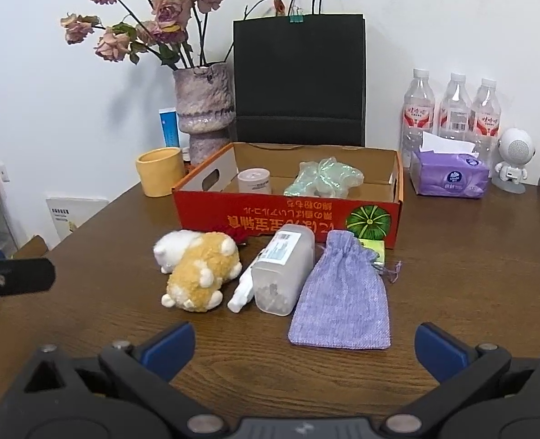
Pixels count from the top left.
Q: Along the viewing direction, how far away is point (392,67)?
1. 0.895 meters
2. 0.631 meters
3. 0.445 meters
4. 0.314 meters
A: 2
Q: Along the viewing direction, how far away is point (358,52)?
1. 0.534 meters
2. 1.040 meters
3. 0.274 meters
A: 1
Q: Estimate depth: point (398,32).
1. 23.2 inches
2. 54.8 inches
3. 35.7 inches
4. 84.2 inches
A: 1
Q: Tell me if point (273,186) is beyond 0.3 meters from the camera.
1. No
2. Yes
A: 2
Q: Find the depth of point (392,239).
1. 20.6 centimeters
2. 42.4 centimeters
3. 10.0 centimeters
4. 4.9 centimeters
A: 2
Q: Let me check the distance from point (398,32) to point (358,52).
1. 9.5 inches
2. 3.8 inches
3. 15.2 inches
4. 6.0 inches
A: 4
